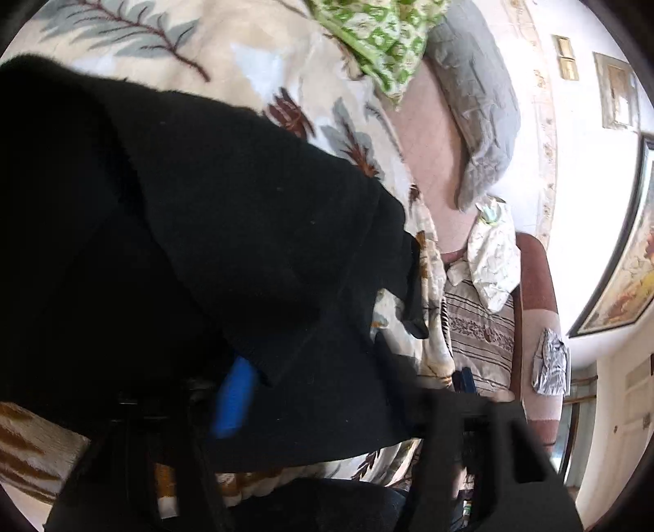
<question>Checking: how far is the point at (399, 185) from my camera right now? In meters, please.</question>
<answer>0.43</answer>
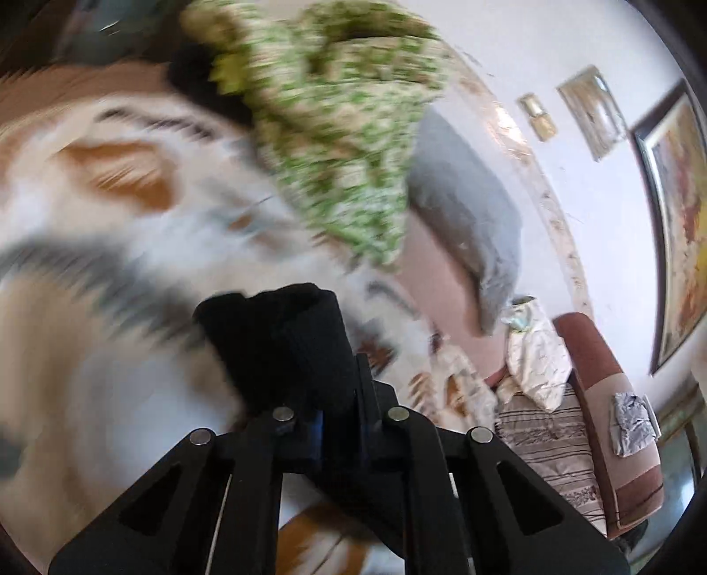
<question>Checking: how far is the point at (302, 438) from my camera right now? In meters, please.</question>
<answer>0.07</answer>
